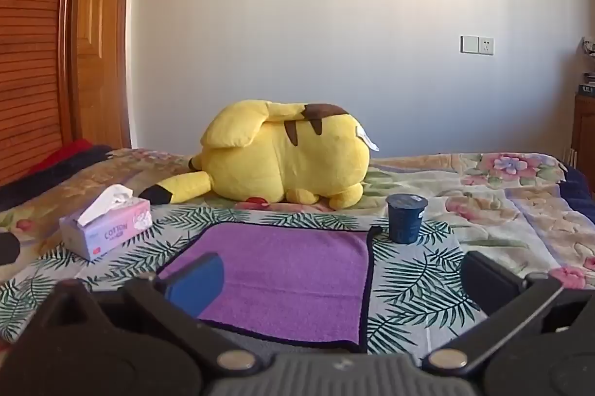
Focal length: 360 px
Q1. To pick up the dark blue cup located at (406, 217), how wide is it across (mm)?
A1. The breadth of the dark blue cup located at (406, 217) is about 55mm.

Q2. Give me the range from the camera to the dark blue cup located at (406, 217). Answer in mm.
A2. Relative to the camera, the dark blue cup located at (406, 217) sits at a depth of 559mm.

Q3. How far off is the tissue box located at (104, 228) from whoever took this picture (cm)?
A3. Along the camera's viewing axis, the tissue box located at (104, 228) is 47.5cm out.

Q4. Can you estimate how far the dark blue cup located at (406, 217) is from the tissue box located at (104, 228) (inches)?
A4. The distance of the tissue box located at (104, 228) from the dark blue cup located at (406, 217) is about 19.1in.

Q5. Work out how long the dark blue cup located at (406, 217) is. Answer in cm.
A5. The span of the dark blue cup located at (406, 217) along its longest direction is 8.3cm.

